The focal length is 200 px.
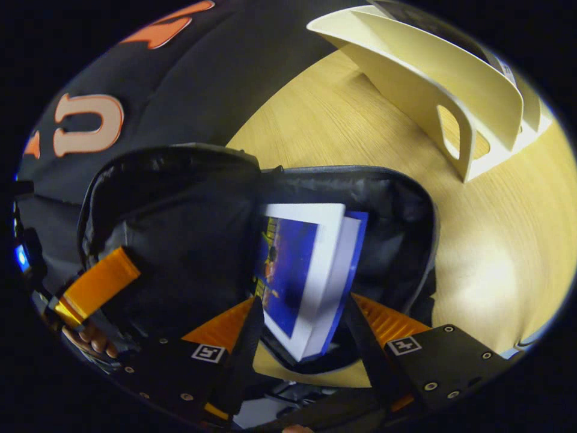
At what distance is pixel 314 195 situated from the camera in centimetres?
25.0

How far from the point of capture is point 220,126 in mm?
531

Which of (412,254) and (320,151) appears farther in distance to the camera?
(320,151)

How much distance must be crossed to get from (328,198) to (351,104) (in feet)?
0.682

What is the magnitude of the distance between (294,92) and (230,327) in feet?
1.743

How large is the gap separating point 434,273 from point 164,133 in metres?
0.723

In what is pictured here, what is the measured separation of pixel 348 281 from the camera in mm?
130

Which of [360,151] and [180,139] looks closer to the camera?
[360,151]

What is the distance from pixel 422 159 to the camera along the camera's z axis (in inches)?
7.22

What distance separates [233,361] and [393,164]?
0.873 ft

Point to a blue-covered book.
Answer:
(305, 270)

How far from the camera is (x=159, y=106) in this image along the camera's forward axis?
353 millimetres

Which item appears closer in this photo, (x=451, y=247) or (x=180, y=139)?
(x=451, y=247)

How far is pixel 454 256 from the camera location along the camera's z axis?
5.74 inches

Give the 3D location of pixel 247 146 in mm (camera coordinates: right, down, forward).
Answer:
(-118, -226, 509)

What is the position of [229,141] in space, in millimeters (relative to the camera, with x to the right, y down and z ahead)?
(-208, -303, 616)

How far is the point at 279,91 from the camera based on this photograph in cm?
44.8

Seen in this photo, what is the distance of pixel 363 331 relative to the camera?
0.087 metres
